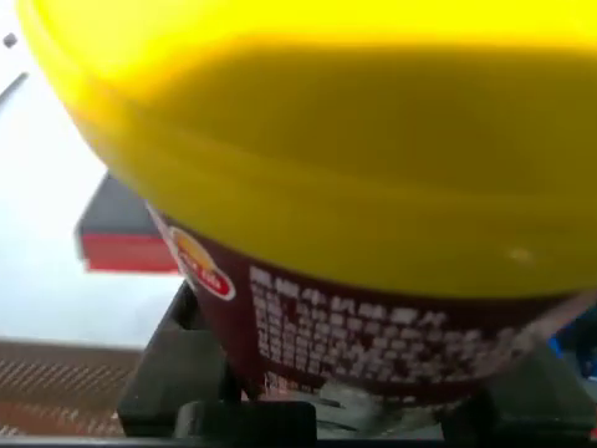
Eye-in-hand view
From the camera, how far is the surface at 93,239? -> 1.4 feet.
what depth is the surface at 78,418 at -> 1.4 feet.
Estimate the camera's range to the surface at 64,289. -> 4.4 feet.
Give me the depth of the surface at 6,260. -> 4.6 feet.
